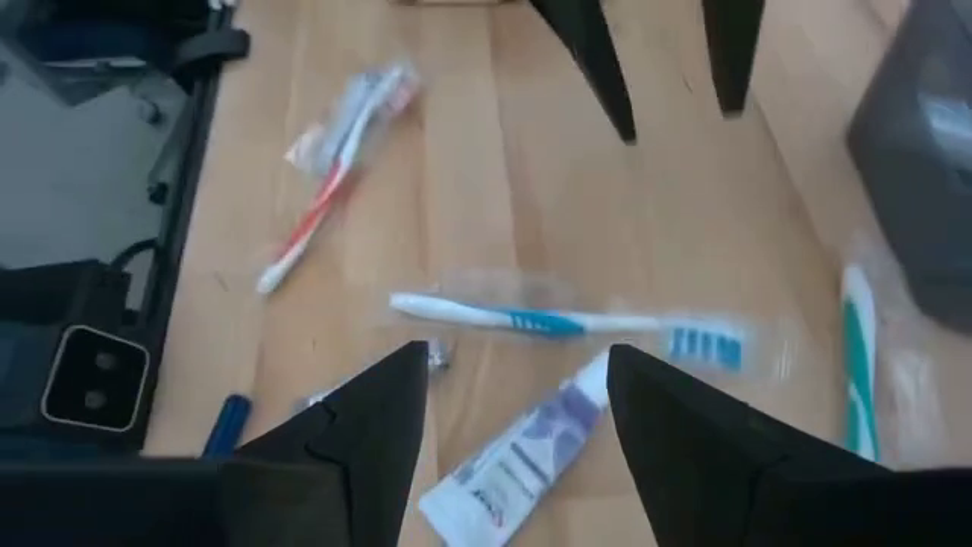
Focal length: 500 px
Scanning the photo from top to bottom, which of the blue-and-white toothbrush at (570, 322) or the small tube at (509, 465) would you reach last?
the small tube
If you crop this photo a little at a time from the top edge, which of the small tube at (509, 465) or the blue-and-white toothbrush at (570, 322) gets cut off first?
the blue-and-white toothbrush
